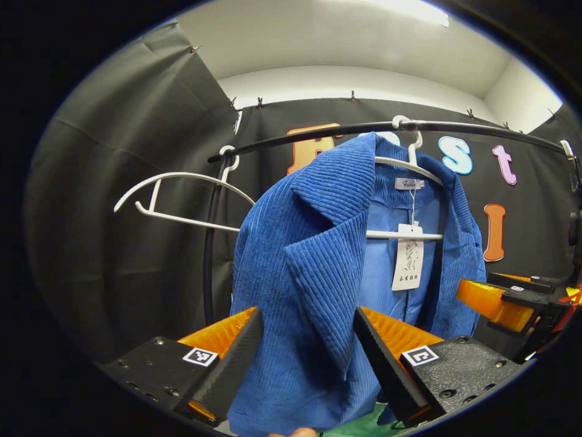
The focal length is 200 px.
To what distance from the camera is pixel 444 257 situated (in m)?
0.188

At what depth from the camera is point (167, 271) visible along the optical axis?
565 mm

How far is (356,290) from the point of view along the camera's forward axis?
11.8 cm

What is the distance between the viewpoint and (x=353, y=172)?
0.451ft

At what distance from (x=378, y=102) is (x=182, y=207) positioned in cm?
112.5

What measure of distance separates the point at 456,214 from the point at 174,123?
0.824 meters

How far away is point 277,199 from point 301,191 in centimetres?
2.0

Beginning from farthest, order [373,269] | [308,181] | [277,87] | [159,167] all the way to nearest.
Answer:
[277,87], [159,167], [373,269], [308,181]

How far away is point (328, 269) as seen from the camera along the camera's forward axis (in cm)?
10.8

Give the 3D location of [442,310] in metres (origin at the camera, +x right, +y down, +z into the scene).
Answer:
(0.183, 0.130, 0.159)

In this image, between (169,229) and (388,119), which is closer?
(169,229)

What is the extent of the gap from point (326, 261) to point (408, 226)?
156 millimetres

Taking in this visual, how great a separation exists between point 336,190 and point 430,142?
91.9 cm

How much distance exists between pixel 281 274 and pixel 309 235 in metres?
0.036

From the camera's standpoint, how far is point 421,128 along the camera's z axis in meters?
0.203

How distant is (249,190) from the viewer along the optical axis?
2.982 feet

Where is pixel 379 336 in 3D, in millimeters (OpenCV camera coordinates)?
(48, 76, 82)

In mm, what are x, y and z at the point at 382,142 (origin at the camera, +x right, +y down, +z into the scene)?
(109, -106, 201)

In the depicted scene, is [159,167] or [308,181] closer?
[308,181]

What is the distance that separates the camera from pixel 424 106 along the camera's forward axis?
732mm

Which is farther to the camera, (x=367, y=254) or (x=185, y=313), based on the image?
(x=185, y=313)

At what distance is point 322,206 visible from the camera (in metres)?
0.126

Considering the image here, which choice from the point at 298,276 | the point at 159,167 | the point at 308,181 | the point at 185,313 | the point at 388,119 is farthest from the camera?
the point at 388,119
